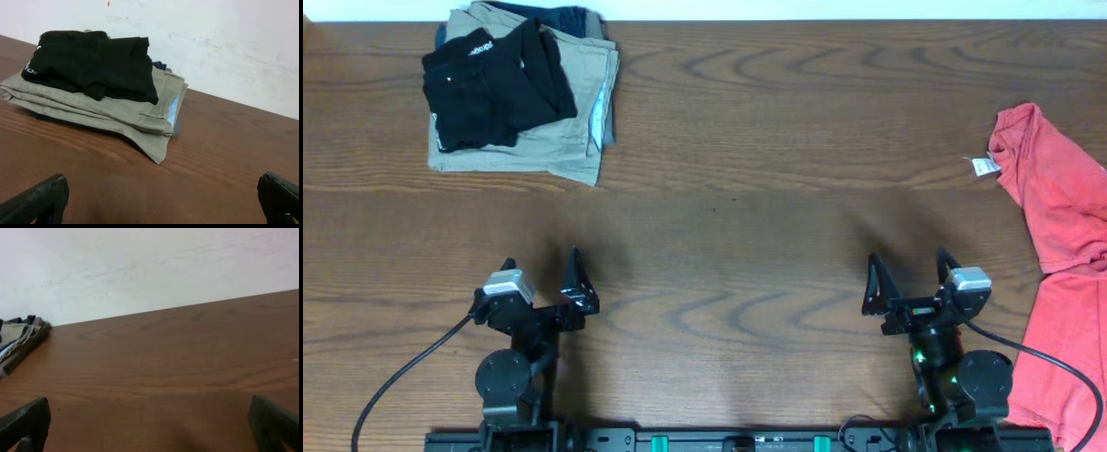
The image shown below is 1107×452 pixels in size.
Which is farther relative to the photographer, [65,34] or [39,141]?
[65,34]

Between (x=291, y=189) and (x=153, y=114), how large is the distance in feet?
0.906

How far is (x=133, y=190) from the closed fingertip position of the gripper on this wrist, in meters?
0.198

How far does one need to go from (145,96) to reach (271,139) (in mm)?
334

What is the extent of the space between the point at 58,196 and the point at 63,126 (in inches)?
11.07

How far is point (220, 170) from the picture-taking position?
34.6cm

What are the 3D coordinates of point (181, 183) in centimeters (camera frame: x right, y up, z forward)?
(4.9, -10.8, 30.4)

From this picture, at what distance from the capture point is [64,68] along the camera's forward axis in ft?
1.022

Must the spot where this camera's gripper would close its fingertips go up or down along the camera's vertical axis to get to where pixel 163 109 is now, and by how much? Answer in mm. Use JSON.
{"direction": "up", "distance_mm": 39}

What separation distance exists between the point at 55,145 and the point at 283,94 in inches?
23.84

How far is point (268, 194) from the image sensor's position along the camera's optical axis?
8.4cm

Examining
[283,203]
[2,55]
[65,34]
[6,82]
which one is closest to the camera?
[283,203]

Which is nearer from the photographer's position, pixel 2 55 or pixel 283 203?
pixel 283 203

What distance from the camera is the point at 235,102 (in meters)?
0.600

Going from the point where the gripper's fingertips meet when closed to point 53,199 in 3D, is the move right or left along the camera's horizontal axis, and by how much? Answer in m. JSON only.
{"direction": "left", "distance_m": 0.045}

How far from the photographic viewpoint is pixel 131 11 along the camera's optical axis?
1.678ft

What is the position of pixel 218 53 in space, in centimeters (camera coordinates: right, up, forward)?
(18.6, 15.8, 53.4)

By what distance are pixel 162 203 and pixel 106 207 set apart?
74mm

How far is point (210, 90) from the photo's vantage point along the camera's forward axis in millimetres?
593

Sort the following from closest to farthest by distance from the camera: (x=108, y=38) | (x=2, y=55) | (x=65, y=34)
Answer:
(x=65, y=34), (x=108, y=38), (x=2, y=55)

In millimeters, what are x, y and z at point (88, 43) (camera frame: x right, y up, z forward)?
(-106, 119, 361)

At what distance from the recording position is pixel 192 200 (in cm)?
28.3

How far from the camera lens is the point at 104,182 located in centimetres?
27.8

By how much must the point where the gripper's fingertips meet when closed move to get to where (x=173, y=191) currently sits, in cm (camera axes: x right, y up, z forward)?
(2.9, -8.1, 19.5)

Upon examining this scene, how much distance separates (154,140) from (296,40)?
0.467m

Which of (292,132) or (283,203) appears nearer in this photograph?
(283,203)

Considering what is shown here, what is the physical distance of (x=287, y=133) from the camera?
51.7cm
